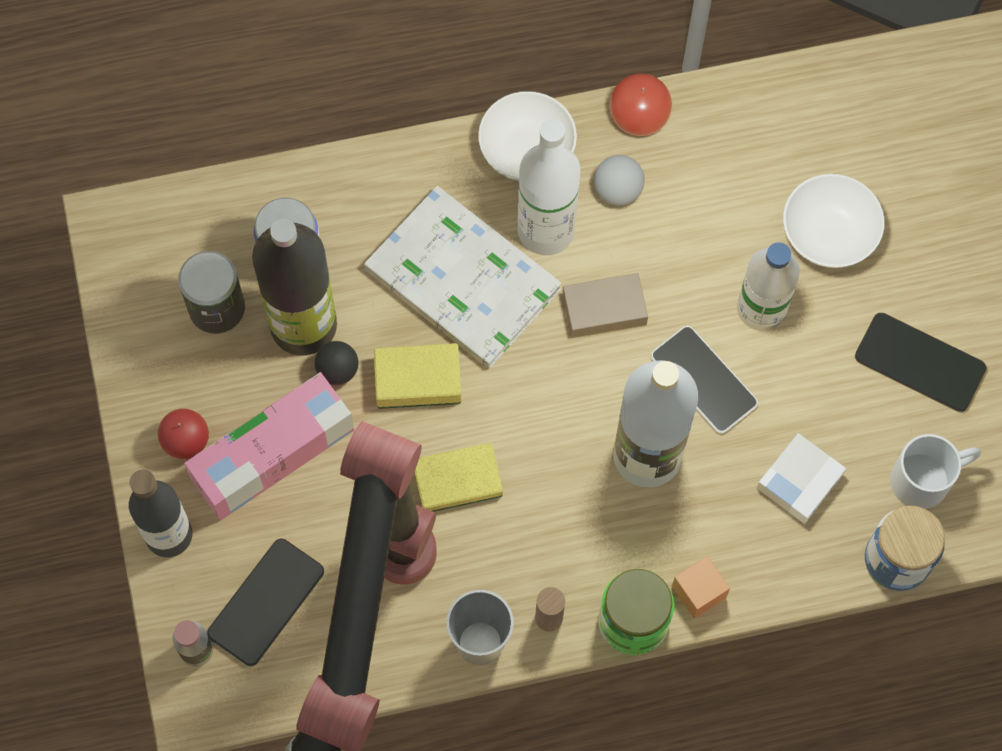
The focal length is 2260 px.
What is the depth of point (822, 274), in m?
2.97
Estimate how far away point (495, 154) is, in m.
3.01
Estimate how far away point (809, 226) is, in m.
2.99
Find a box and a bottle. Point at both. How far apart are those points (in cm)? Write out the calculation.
Box: at (604, 305), depth ≈ 292.1 cm
Bottle: at (548, 193), depth ≈ 279.5 cm
Offset in the image plane ≈ 15.5 cm
Depth offset = 292.1 - 279.5 = 12.6 cm
Distance = sqrt(offset in the image plane^2 + depth offset^2) = sqrt(15.5^2 + 12.6^2) = 20.0 cm
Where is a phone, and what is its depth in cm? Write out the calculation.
Pixel: (265, 602)
Opposite edges: (228, 652), (303, 551)
Span in the image = sqrt((303 - 228)^2 + (652 - 551)^2) = 126 px
Actual span ≈ 15.6 cm
Distance = focal length * actual span / span in the image = 2260 * 15.6 / 126 = 279.8 cm
